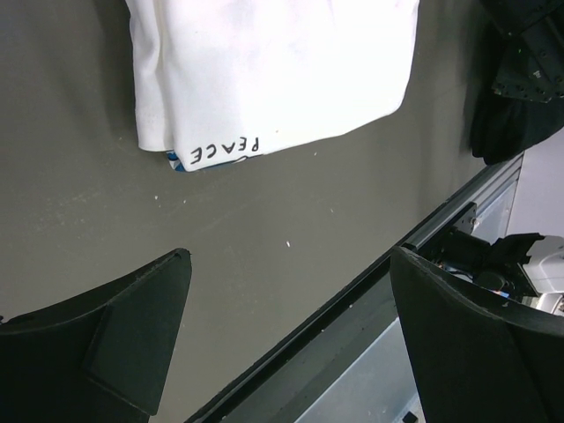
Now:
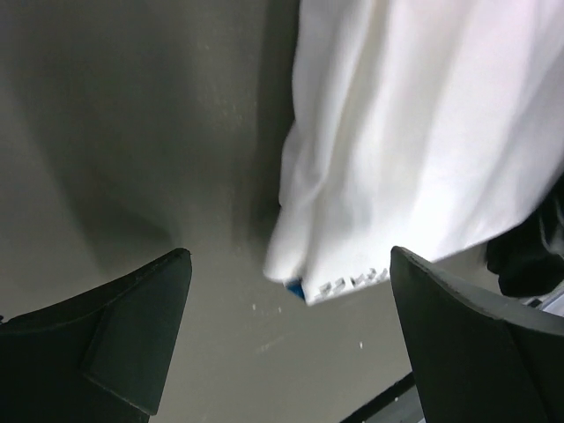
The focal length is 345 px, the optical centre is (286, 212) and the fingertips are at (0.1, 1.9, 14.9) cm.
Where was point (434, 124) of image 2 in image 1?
out of view
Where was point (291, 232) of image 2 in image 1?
[146, 99]
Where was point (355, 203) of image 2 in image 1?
[192, 64]
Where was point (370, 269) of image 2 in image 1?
[241, 138]
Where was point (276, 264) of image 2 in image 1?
[145, 135]
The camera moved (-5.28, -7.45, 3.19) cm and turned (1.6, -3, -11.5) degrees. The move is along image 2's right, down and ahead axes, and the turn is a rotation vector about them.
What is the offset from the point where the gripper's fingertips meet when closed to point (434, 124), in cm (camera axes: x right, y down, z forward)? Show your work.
Same point in image 1: out of view, so can't triangulate
Depth ≈ 14.3 cm
Right of the camera = (x - centre x) * depth / focal length = (434 - 286) * 14.3 / 345 = 6.1 cm
Down from the camera = (y - centre y) * depth / focal length = (124 - 212) * 14.3 / 345 = -3.6 cm
Offset = (right, down, depth) - fingertips = (6.1, -3.6, 14.3) - (0.1, 1.9, 14.9) = (6.0, -5.5, -0.6) cm
Between the fingers? no
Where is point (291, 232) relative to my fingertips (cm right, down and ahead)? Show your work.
Same point in image 1: (146, 99)
Lens distortion: small
Corrected for the turn = (146, 99) rotated by (-1.6, 3, 11.5) degrees = (191, 88)
Shift in y = 88 - 232 = -144 px
Pixels from centre = 88 - 212 = -124 px
Depth = (focal length * move down - pixels from centre * move ahead) / shift = (345 * (-7.45) - (-124) * 3.19) / (-144) = (-2570.25 - (-395.56)) / (-144) = -2174.69 / (-144) = 15.1 cm
Right of the camera = (x - centre x) * depth / focal length = (291 - 286) * 15.1 / 345 = 0.2 cm
Down from the camera = (y - centre y) * depth / focal length = (232 - 212) * 15.1 / 345 = 0.9 cm
Offset = (right, down, depth) - fingertips = (0.2, 0.9, 15.1) - (0.1, 1.9, 14.9) = (0.1, -1.0, 0.2) cm
Between the fingers? maybe
